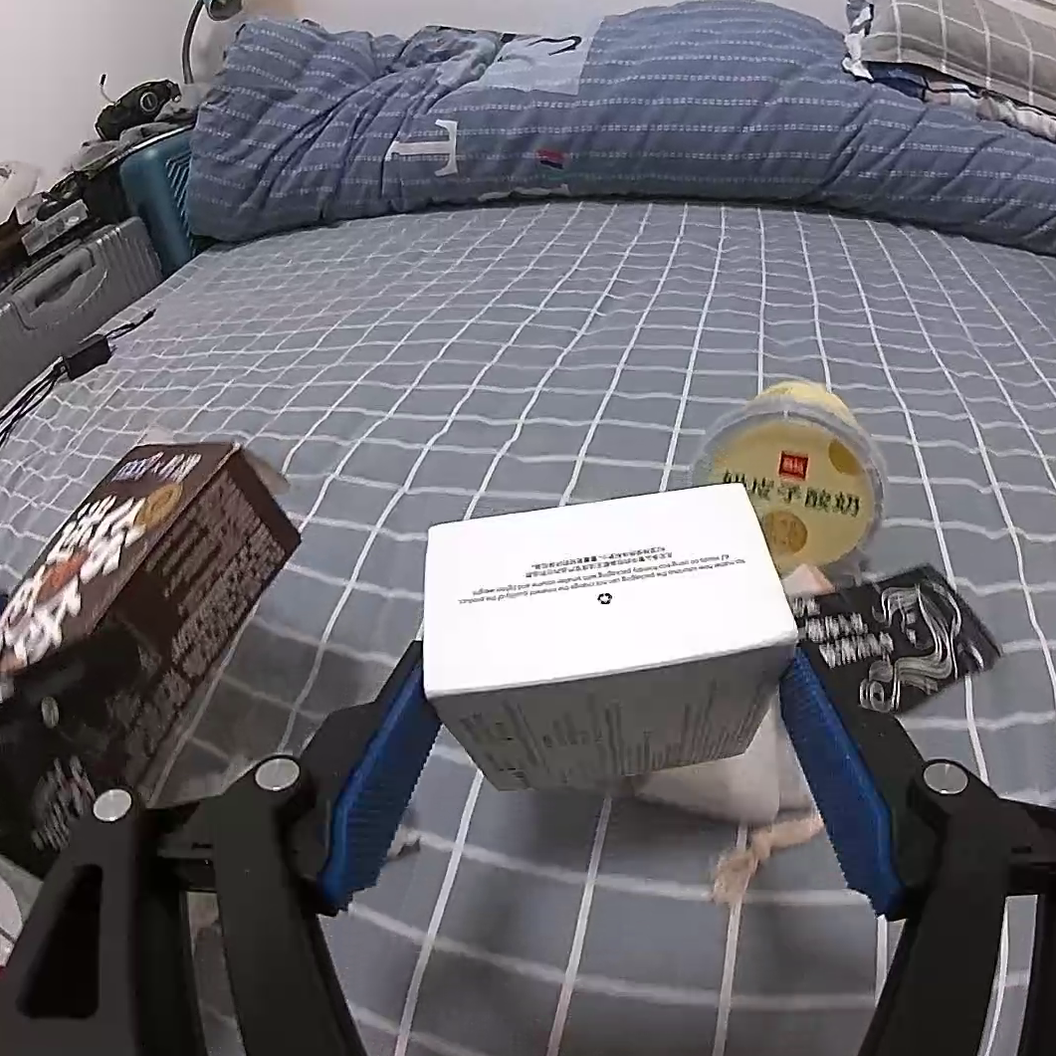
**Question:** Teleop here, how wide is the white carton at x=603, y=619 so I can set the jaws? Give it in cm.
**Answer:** 7 cm

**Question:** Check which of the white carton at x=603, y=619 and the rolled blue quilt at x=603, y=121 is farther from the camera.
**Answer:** the rolled blue quilt

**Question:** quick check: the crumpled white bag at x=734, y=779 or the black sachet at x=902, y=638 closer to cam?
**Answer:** the crumpled white bag

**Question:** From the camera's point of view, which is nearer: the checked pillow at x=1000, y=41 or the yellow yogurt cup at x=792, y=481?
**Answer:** the yellow yogurt cup

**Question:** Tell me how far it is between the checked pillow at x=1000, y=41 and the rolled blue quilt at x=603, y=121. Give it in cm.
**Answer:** 61 cm

